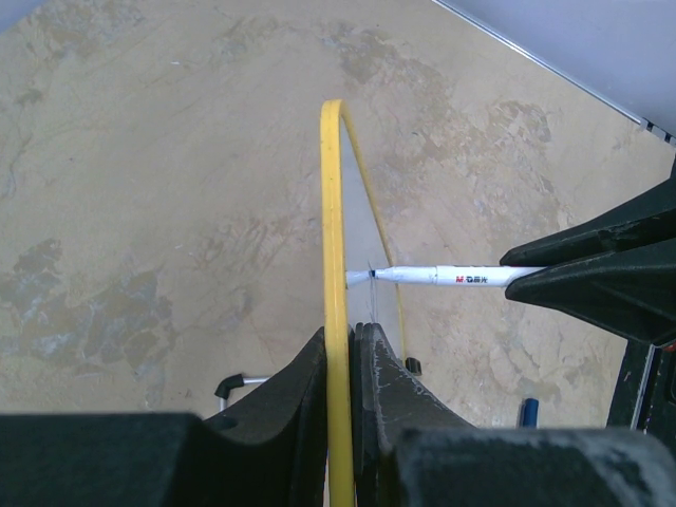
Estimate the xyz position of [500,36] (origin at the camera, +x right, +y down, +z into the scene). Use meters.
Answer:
(0.216, -0.289, 0.588)

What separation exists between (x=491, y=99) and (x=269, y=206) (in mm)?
305

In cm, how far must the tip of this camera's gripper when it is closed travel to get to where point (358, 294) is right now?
1.4

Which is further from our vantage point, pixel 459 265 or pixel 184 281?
pixel 459 265

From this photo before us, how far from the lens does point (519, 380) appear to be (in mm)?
417

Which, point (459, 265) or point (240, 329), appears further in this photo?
point (459, 265)

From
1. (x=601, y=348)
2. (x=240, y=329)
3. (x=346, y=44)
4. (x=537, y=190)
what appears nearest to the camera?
(x=240, y=329)

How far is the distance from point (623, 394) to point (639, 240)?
0.319m

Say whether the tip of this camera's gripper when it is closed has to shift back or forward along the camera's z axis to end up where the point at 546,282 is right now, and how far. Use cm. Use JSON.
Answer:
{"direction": "forward", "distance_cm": 5.0}

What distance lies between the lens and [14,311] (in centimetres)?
37.8

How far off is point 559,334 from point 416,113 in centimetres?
28.6

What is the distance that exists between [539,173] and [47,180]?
500 millimetres

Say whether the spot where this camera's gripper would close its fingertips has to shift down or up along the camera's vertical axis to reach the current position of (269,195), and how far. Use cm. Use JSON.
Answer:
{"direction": "up", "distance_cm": 8.1}

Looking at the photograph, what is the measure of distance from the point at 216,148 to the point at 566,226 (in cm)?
38.5

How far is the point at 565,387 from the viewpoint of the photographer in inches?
16.59

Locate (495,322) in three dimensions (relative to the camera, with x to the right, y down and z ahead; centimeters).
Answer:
(15.6, 6.8, 43.5)

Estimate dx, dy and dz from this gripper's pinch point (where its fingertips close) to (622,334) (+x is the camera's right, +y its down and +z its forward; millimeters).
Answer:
(130, 13, 54)

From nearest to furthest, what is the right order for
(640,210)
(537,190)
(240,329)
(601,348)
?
(640,210), (240,329), (601,348), (537,190)

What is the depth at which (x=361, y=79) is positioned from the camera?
51.9 cm

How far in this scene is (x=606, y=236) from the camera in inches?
7.55

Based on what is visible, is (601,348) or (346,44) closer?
(601,348)

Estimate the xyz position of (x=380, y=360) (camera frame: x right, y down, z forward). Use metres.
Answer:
(0.011, 0.027, 0.115)

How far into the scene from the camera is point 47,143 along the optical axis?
17.10 inches

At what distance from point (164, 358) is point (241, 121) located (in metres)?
0.243

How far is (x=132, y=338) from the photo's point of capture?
1.257 feet

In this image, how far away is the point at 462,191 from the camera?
485 millimetres

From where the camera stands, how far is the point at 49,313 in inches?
15.01
